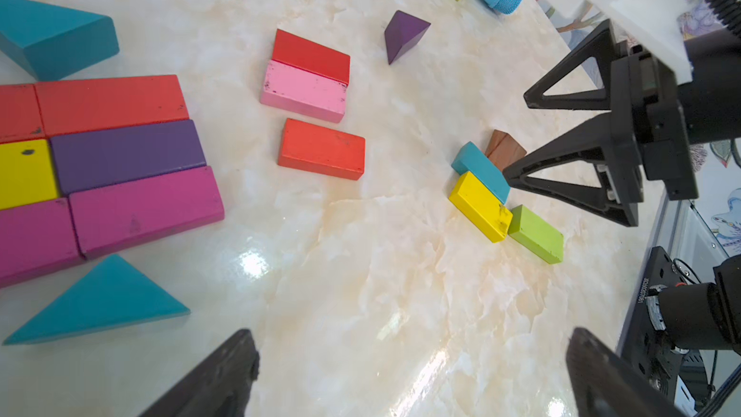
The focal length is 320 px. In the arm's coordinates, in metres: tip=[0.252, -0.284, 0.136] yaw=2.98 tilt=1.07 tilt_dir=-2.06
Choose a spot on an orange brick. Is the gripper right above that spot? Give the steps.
Orange brick: at (322, 149)
Going straight down, the gripper lands at: (306, 353)
Offset right in the image ~ -0.013 m, after correcting for the viewing angle (in raw pixels, the point is right of the landing spot)
Offset up in the image ~ 0.119 m
Image right, in the arm's axes = (cos(yaw), sin(yaw)) = (cos(2.98), sin(2.98)) = (-0.987, 0.161)
Image up, in the arm's axes = (-sin(yaw), cos(yaw)) = (-0.161, -0.987)
Move = offset right * image right + offset up * image up = -0.013 * (-0.987, 0.161) + 0.119 * (-0.161, -0.987) = (-0.006, -0.120) m
Goal = tip + move = (0.252, -0.284) + (-0.006, -0.120) = (0.246, -0.404) m
Length of the move = sqrt((-0.006)**2 + (-0.120)**2) = 0.120 m
Lined up (within 0.02 m)? 0.120 >= 0.02, so no
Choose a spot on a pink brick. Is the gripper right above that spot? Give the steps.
Pink brick: at (305, 92)
Going straight down, the gripper lands at: (306, 353)
Offset right in the image ~ -0.031 m
Offset up in the image ~ 0.162 m
Image right, in the arm's axes = (cos(yaw), sin(yaw)) = (cos(2.98), sin(2.98)) = (-0.987, 0.161)
Image up, in the arm's axes = (-sin(yaw), cos(yaw)) = (-0.161, -0.987)
Move = offset right * image right + offset up * image up = -0.031 * (-0.987, 0.161) + 0.162 * (-0.161, -0.987) = (0.005, -0.165) m
Goal = tip + move = (0.252, -0.284) + (0.005, -0.165) = (0.257, -0.449) m
Length of the move = sqrt(0.005**2 + (-0.165)**2) = 0.165 m
Lined up (within 0.02 m)? 0.165 >= 0.02, so no
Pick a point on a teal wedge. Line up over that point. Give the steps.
Teal wedge: at (42, 32)
Going straight down, the gripper lands at: (306, 353)
Offset right in the image ~ -0.160 m
Offset up in the image ~ 0.130 m
Image right, in the arm's axes = (cos(yaw), sin(yaw)) = (cos(2.98), sin(2.98)) = (-0.987, 0.161)
Image up, in the arm's axes = (-sin(yaw), cos(yaw)) = (-0.161, -0.987)
Move = offset right * image right + offset up * image up = -0.160 * (-0.987, 0.161) + 0.130 * (-0.161, -0.987) = (0.137, -0.154) m
Goal = tip + move = (0.252, -0.284) + (0.137, -0.154) = (0.389, -0.438) m
Length of the move = sqrt(0.137**2 + (-0.154)**2) = 0.206 m
Already lined up (within 0.02 m)? 0.206 >= 0.02, so no
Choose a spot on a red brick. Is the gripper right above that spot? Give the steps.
Red brick: at (312, 56)
Going straight down, the gripper lands at: (306, 353)
Offset right in the image ~ -0.033 m
Offset up in the image ~ 0.195 m
Image right, in the arm's axes = (cos(yaw), sin(yaw)) = (cos(2.98), sin(2.98)) = (-0.987, 0.161)
Image up, in the arm's axes = (-sin(yaw), cos(yaw)) = (-0.161, -0.987)
Move = offset right * image right + offset up * image up = -0.033 * (-0.987, 0.161) + 0.195 * (-0.161, -0.987) = (0.001, -0.198) m
Goal = tip + move = (0.252, -0.284) + (0.001, -0.198) = (0.253, -0.482) m
Length of the move = sqrt(0.001**2 + (-0.198)**2) = 0.198 m
Lined up (within 0.02 m)? 0.198 >= 0.02, so no
